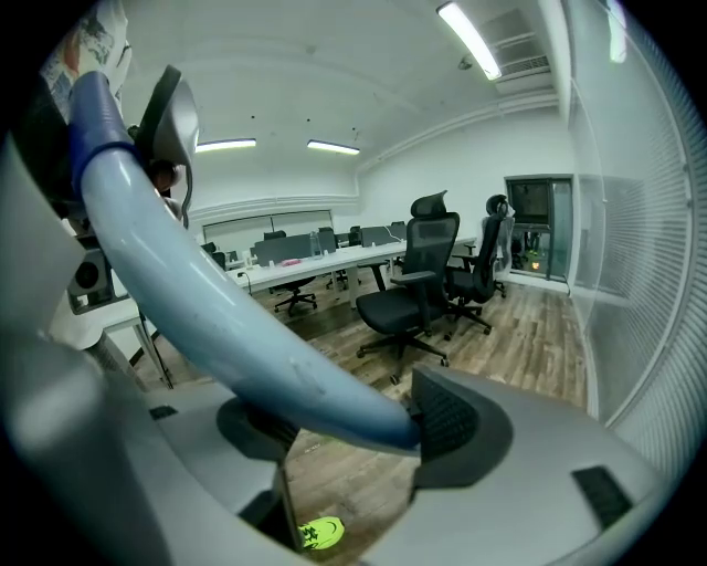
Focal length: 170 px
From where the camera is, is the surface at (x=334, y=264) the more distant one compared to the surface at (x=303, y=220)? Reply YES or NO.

NO

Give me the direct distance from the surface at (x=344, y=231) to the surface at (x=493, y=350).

around 16.2 ft

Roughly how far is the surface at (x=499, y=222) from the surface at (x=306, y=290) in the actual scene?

around 10.4 ft

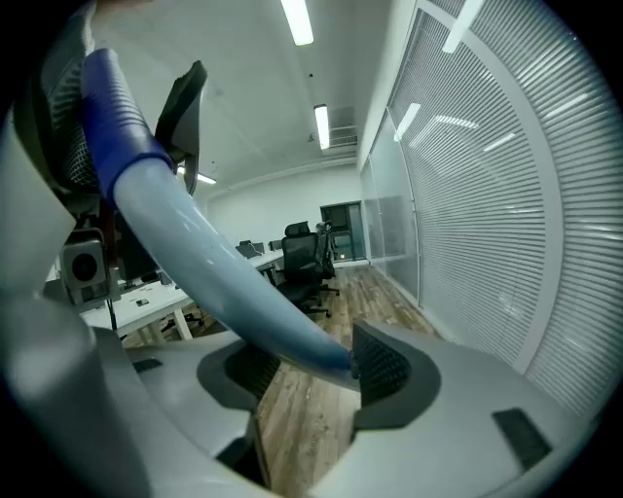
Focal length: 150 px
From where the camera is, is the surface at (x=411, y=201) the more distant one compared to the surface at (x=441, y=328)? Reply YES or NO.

YES

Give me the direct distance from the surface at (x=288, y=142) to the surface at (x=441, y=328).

around 14.5 ft

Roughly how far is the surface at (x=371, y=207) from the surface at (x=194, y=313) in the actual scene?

around 13.5 ft

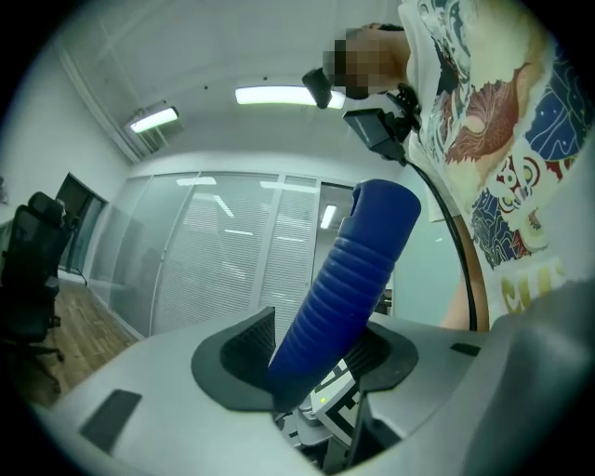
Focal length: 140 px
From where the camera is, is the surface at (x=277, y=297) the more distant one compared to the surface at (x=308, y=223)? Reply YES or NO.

NO

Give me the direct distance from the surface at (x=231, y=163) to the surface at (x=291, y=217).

around 4.4 ft

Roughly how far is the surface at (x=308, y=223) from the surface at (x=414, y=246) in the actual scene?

around 3.7 ft

